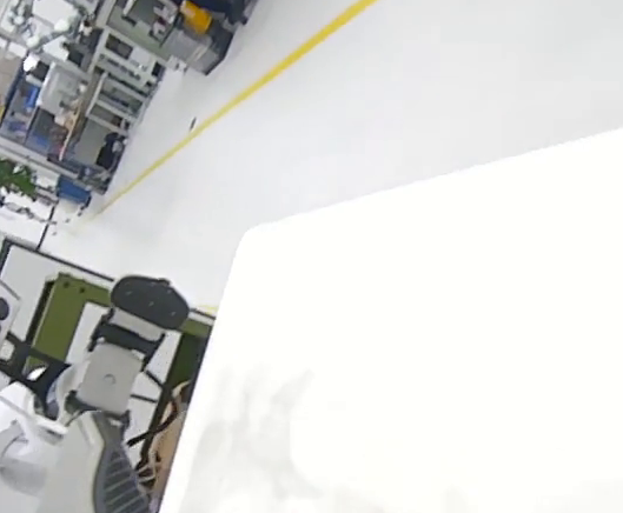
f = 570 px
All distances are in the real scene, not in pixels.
- What's the length of the vector from pixel <77, 84> to pixel <590, 437>?
- 552cm
- What's the length of the vector from pixel <110, 188> to pixel <376, 332>?
- 543cm
- What's the length of the vector from pixel <362, 20> to pixel <559, 35>?
- 132cm
- Say which is nearer to the lens: pixel <293, 12> or pixel <77, 84>.
- Pixel <293, 12>
